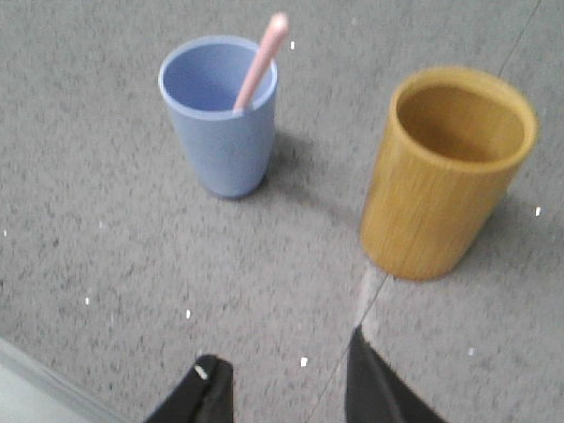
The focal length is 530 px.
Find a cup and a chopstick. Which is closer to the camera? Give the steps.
Cup: at (218, 119), depth ≈ 33.3 cm
Chopstick: at (260, 63), depth ≈ 27.7 cm
Depths: 27.7 < 33.3
Closer to the camera: chopstick
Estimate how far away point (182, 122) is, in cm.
34.8
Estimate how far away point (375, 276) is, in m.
0.391
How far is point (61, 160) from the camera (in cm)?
45.1
